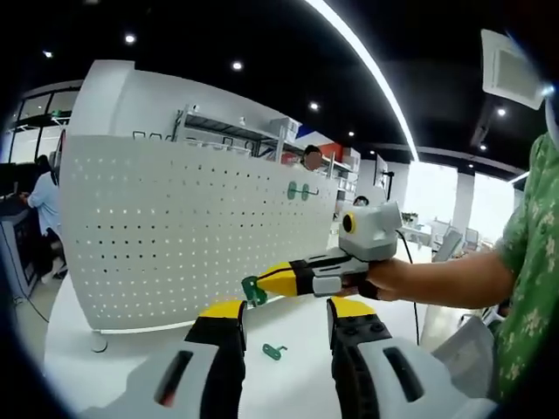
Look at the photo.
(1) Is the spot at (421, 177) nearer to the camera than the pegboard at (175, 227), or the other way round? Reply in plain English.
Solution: the pegboard at (175, 227)
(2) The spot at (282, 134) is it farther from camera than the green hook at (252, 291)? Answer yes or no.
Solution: Yes
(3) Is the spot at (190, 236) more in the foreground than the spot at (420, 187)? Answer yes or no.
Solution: Yes
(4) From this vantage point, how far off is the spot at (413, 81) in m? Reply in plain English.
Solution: I'd estimate 1.66 m.
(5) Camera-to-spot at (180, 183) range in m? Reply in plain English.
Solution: Approximately 0.27 m.
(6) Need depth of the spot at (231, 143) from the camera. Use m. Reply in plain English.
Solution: Estimated at 2.77 m.
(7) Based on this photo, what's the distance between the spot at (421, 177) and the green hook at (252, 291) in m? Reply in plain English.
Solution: Best guess: 5.83 m.
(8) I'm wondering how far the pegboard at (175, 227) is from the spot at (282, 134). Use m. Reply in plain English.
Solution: Straight line: 2.66 m.
